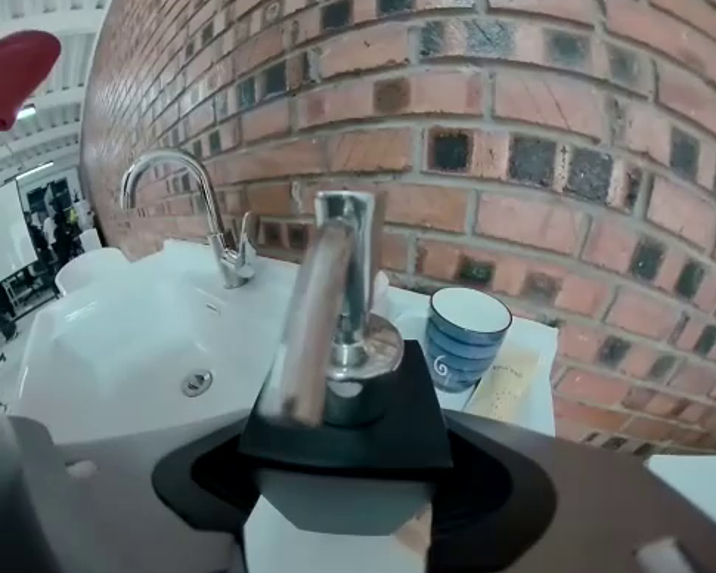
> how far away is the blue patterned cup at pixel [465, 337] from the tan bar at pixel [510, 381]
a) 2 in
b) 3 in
b)
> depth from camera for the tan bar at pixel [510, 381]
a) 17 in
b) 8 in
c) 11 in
b)
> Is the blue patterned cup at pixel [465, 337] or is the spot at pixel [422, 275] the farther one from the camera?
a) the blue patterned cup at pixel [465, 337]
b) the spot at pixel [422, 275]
b)
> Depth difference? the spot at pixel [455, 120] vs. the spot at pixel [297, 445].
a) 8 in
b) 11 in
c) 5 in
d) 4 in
c)
